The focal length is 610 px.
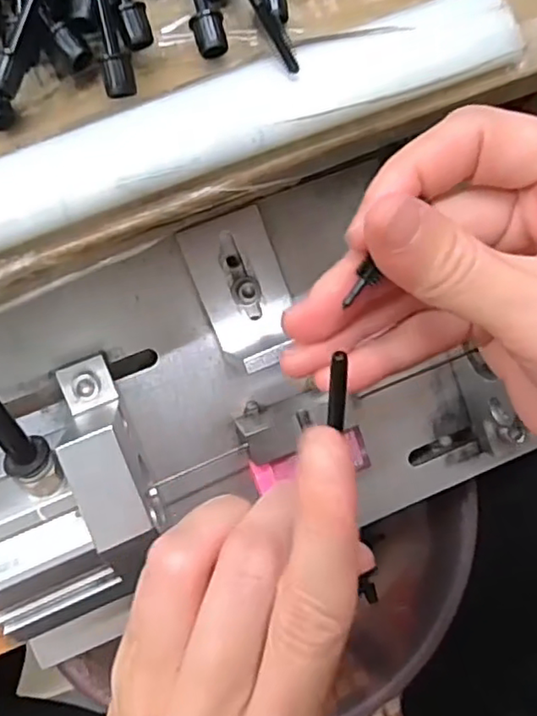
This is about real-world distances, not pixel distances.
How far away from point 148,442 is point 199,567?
0.408 ft

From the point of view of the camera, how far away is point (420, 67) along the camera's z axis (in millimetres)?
180

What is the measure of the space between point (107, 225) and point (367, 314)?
8.3 cm

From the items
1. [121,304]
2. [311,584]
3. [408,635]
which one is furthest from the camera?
[408,635]

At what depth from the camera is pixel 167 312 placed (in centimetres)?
26.5

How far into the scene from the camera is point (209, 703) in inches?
5.63

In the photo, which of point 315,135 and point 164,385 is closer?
point 315,135

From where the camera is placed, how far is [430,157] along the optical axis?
0.14 meters

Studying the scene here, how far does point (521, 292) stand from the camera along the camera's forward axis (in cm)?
14.0

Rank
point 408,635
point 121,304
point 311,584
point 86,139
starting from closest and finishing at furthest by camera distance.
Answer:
1. point 311,584
2. point 86,139
3. point 121,304
4. point 408,635

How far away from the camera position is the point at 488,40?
0.18 metres

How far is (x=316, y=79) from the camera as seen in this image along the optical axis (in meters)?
0.18

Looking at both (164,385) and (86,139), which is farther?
(164,385)

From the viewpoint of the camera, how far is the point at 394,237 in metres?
0.13

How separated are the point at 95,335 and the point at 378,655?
0.38 metres

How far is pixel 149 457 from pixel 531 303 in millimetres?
180

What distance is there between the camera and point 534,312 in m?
0.14

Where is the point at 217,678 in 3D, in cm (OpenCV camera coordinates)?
(-1.2, 7.1, 14.3)

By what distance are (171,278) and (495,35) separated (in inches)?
5.96

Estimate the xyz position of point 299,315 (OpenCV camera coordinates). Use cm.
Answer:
(0.8, -1.1, 15.7)

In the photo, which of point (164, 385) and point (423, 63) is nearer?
point (423, 63)

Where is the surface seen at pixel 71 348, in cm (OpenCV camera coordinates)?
(-8.5, -0.5, 25.9)

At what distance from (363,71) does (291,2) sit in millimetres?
41
